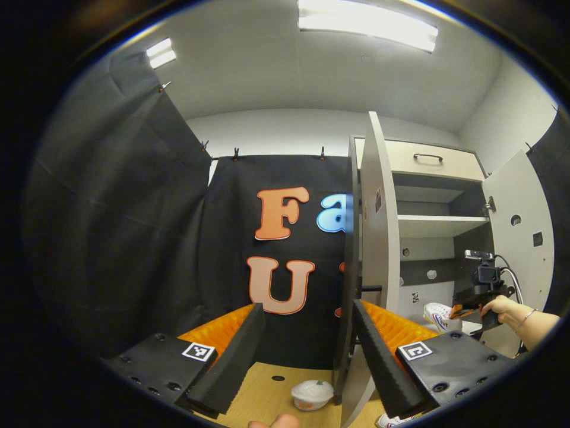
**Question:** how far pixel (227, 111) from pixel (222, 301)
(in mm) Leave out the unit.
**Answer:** 2497

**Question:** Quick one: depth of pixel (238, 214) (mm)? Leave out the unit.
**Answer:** 1010

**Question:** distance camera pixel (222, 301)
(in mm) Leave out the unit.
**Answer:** 823

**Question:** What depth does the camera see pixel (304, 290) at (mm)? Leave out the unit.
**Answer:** 805

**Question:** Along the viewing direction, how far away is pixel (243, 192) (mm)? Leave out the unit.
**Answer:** 1038

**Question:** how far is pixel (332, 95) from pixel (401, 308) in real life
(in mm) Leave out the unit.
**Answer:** 2335

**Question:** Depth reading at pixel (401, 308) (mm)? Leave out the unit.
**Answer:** 552

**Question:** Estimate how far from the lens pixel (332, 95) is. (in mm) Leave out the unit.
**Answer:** 1757

